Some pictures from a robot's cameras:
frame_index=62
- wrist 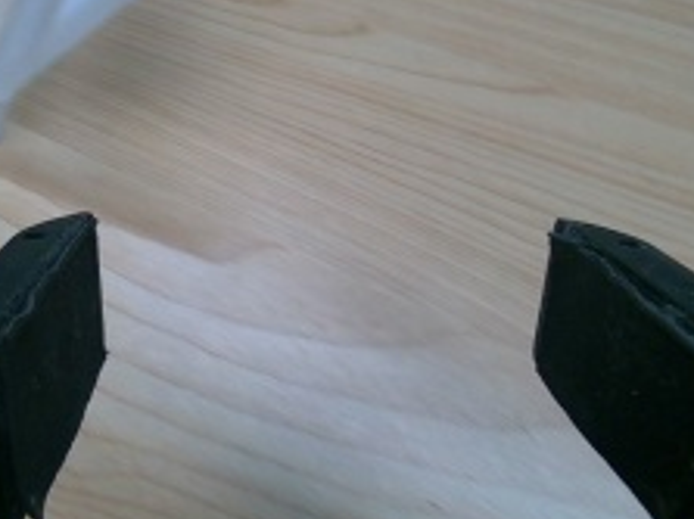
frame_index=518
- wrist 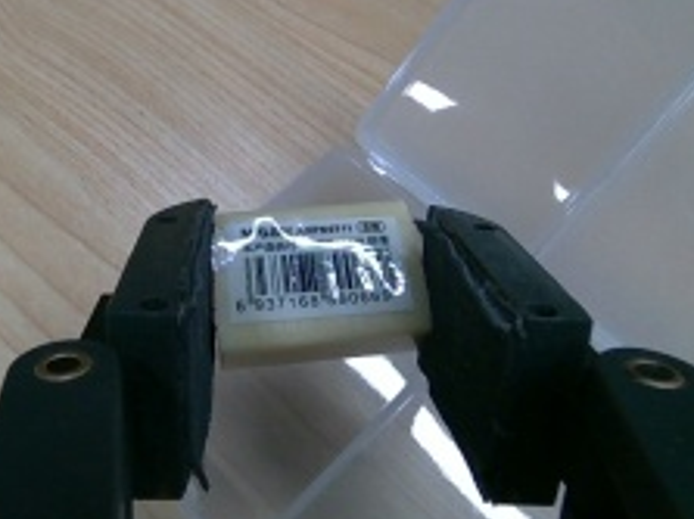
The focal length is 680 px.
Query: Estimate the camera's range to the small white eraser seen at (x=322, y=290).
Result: 9.7 cm.
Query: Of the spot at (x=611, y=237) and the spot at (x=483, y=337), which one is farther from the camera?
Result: The spot at (x=611, y=237).
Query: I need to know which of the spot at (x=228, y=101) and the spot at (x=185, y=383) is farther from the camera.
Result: The spot at (x=228, y=101).
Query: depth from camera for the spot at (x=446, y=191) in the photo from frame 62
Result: 19.8 cm.
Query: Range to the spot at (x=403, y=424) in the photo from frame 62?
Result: 15.7 cm.
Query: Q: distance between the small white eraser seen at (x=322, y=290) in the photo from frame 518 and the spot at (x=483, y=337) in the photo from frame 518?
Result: 2.5 cm.
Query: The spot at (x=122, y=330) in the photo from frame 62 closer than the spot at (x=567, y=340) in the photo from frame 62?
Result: No.
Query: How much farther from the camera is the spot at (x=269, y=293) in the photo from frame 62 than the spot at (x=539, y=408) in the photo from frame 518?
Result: 9.4 cm.
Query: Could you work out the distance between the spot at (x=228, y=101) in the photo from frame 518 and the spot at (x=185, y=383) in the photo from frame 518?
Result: 10.5 cm.
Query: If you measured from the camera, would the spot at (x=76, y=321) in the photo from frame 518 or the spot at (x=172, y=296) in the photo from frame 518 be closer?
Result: The spot at (x=172, y=296) in the photo from frame 518.
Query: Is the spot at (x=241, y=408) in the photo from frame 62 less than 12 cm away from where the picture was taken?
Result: No.
